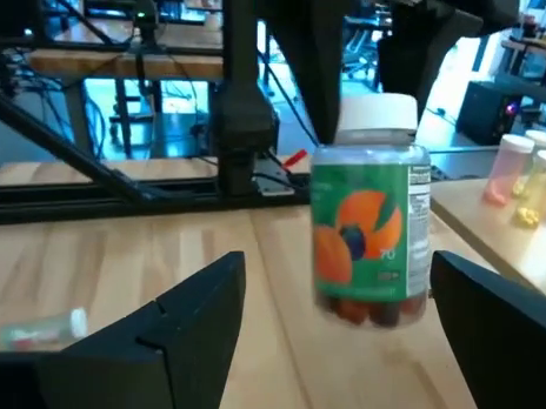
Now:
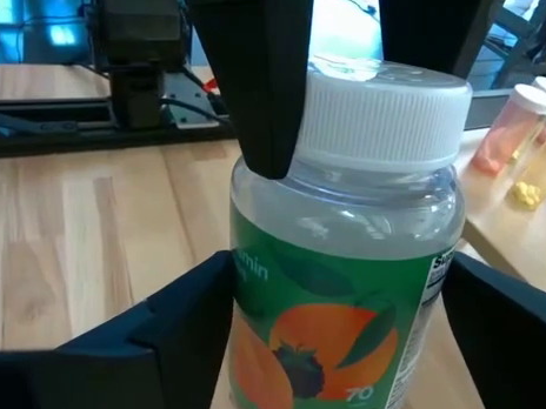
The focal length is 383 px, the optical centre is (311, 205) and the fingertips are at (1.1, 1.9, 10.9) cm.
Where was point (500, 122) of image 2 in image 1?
[499, 166]
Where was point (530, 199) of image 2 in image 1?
[529, 219]
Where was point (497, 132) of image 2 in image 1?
[498, 173]
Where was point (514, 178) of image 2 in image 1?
[516, 205]
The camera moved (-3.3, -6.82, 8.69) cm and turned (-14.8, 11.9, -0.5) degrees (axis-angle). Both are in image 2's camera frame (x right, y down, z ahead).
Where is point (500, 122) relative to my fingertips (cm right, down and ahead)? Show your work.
Same point in image 1: (499, 166)
Lens distortion: small
Without the rotation = (499, 166) rotated by (14.8, -11.9, 0.5) degrees = (417, 69)
Shift in x = 417 − 500 = -83 px
Pixels from centre = 417 − 311 = 106 px
Depth = (focal length × move right − pixels from centre × move ahead) / shift = (383 × (-3.3) − 106 × 8.69) / (-83) = (-1263.9 − 921.14) / (-83) = -2185.04 / (-83) = 26.3 cm
Right of the camera = (x − centre x) × depth / focal length = (500 − 311) × 26.3 / 383 = 13.0 cm
Down from the camera = (y − centre y) × depth / focal length = (122 − 205) × 26.3 / 383 = -5.7 cm
From the fingertips = (right, down, depth) − fingertips = (13.0, -5.7, 26.3) − (1.1, 1.9, 10.9) = (11.9, -7.6, 15.4) cm
Is that point where the fingertips would close? no
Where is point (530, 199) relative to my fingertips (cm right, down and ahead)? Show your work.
Same point in image 1: (529, 219)
Lens distortion: small
Without the rotation = (529, 219) rotated by (14.8, -11.9, 0.5) degrees = (437, 123)
Shift in x = 437 − 530 = -93 px
Pixels from centre = 437 − 311 = 126 px
Depth = (focal length × move right − pixels from centre × move ahead) / shift = (383 × (-3.3) − 126 × 8.69) / (-93) = (-1263.9 − 1094.94) / (-93) = -2358.84 / (-93) = 25.4 cm
Right of the camera = (x − centre x) × depth / focal length = (530 − 311) × 25.4 / 383 = 14.5 cm
Down from the camera = (y − centre y) × depth / focal length = (199 − 205) × 25.4 / 383 = -0.4 cm
From the fingertips = (right, down, depth) − fingertips = (14.5, -0.4, 25.4) − (1.1, 1.9, 10.9) = (13.4, -2.3, 14.5) cm
Is that point where the fingertips would close? no
